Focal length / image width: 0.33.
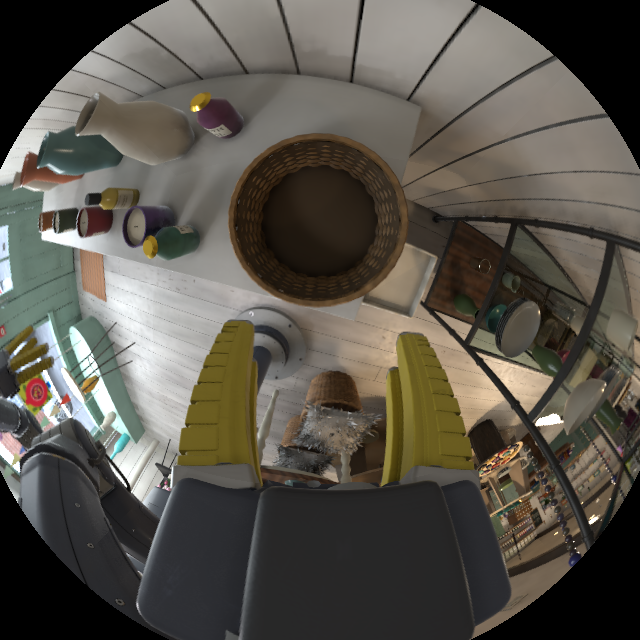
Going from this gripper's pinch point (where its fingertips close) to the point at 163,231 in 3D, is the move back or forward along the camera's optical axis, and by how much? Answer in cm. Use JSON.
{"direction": "forward", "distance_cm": 12.0}

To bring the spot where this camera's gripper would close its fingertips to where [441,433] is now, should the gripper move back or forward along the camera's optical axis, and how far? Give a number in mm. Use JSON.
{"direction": "back", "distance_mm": 83}

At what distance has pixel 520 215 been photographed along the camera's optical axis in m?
0.421

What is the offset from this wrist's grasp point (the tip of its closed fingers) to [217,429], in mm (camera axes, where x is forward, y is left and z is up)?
(-86, 37, -11)

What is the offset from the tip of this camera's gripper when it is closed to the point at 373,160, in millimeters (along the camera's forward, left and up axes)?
(84, -70, 243)

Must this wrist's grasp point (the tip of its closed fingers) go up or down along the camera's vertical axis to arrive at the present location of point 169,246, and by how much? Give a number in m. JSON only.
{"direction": "up", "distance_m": 0.145}

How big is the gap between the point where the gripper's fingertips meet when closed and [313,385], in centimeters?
128.6

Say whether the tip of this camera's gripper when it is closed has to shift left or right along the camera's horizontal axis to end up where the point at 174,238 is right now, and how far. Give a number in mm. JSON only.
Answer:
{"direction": "left", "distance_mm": 243}

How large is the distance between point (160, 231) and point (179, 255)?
58 mm

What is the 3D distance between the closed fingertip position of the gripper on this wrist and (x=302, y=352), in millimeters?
1208

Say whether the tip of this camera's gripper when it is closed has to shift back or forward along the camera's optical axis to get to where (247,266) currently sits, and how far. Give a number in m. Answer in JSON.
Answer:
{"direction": "forward", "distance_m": 0.149}

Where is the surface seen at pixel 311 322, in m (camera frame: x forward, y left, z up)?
(1.295, 0.052, -0.015)

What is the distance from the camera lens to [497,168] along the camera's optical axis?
0.286m

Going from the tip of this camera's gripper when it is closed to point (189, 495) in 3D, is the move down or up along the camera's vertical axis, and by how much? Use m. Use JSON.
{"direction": "down", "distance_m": 0.019}

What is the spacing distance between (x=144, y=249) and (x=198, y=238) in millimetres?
118

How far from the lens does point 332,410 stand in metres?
1.073

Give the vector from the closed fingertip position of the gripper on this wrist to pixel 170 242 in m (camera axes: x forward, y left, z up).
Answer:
(0.127, 0.247, 0.151)

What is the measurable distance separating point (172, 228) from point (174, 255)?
47 millimetres

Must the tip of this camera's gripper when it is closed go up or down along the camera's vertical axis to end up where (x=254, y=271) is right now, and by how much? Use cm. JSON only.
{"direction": "up", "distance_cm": 9.8}

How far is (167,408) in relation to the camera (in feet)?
5.992
